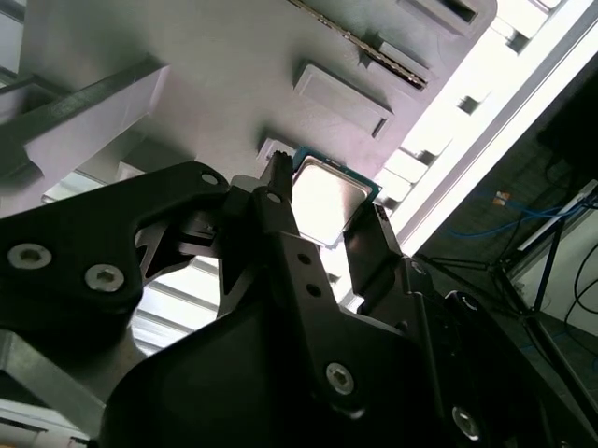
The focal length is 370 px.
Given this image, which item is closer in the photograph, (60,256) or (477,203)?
(60,256)

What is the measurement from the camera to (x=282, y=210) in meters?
0.108

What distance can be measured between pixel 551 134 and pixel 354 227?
1186 mm

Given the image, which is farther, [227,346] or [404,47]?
[404,47]

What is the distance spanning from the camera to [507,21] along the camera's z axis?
7.76 inches

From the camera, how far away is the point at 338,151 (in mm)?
233

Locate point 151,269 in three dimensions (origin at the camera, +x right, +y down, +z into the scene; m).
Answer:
(-0.039, 0.013, 0.099)

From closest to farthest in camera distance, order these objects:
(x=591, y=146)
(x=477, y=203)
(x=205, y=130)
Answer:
(x=205, y=130)
(x=591, y=146)
(x=477, y=203)

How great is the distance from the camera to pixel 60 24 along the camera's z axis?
0.652 feet

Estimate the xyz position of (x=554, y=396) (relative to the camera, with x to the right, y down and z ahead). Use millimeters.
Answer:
(62, 42, 89)

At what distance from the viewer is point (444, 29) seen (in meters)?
0.192

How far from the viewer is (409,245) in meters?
0.279

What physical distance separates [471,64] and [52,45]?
9.31 inches

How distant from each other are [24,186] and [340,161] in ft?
0.567

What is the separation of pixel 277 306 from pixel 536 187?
1341mm

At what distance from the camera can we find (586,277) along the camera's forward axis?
1209 mm

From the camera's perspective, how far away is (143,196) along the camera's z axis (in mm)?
89

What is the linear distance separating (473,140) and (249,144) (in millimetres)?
142

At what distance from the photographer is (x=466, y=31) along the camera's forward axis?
0.173 meters

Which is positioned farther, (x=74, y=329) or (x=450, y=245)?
(x=450, y=245)

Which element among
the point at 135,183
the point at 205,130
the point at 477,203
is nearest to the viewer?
the point at 135,183

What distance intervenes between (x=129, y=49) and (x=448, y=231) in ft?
4.101

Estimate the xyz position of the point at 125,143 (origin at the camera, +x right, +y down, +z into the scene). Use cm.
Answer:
(-11.0, -5.0, 23.5)
